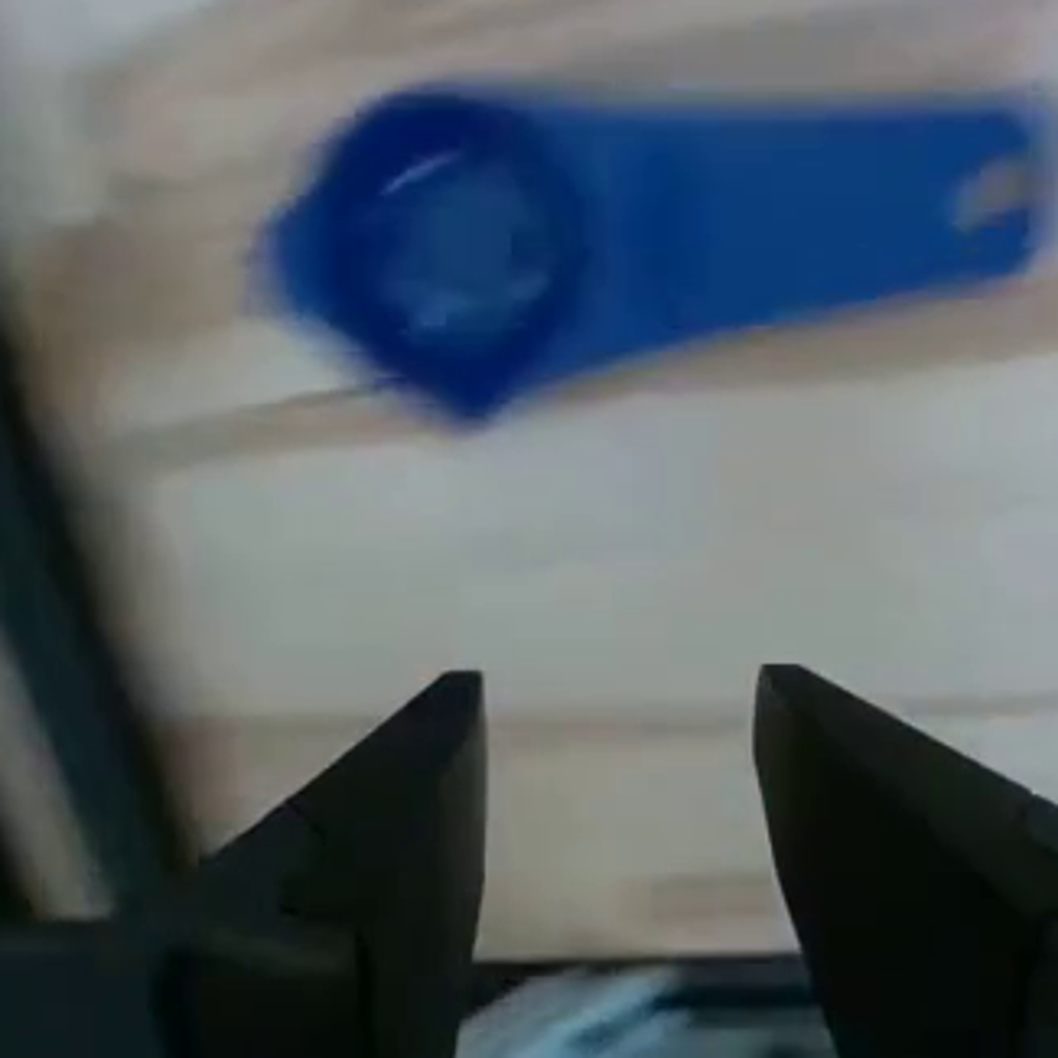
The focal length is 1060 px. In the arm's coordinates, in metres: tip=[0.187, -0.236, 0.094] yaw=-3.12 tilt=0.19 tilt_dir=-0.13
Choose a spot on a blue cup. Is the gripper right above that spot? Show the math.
Blue cup: at (529, 239)
Spot straight below the gripper: (674, 452)
Gap right in the picture: about -0.031 m
Gap up in the picture: about 0.042 m
Picture right, in the arm's axes = (cos(yaw), sin(yaw)) = (cos(-3.12), sin(-3.12)) = (-1.000, -0.022)
Picture up, in the arm's axes = (-sin(yaw), cos(yaw)) = (0.022, -1.000)
Move = gap right * picture right + gap up * picture up = -0.031 * (-1.000, -0.022) + 0.042 * (0.022, -1.000) = (0.032, -0.041) m
Goal = tip + move = (0.187, -0.236) + (0.032, -0.041) = (0.219, -0.277) m
Length of the move = sqrt(0.032^2 + (-0.041)^2) = 0.052 m
Lined up (within 0.02 m)? 0.052 >= 0.02, so no
